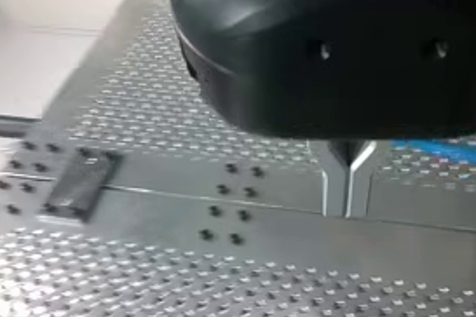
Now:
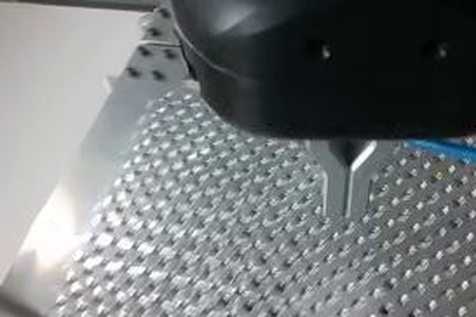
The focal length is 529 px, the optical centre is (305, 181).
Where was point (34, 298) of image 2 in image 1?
out of view
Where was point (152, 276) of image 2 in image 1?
out of view
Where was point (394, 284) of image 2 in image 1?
out of view
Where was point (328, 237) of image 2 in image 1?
out of view
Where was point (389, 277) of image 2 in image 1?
out of view
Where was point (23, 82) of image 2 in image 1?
out of view
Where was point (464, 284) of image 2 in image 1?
out of view
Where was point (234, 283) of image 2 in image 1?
out of view
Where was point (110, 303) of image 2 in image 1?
out of view
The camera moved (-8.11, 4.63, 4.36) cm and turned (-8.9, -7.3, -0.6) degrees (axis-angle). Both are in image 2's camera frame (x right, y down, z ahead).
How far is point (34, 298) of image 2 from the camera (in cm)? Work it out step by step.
In image 1: out of view, so can't triangulate
Depth by eye ~ 42.9 cm
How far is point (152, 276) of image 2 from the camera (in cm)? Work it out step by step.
In image 1: out of view, so can't triangulate
Depth by eye ~ 42.5 cm
